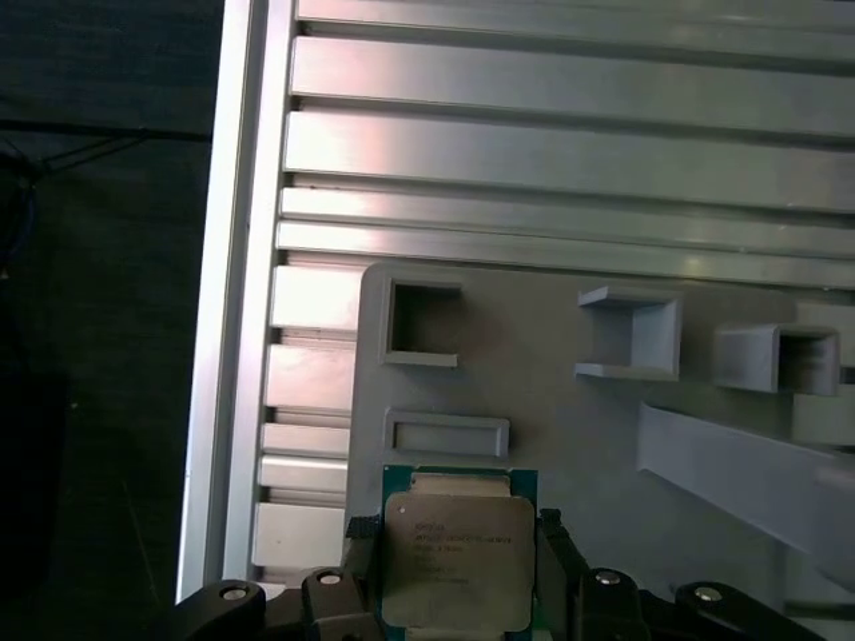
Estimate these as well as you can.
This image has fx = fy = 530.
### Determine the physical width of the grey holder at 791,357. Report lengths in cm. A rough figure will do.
3

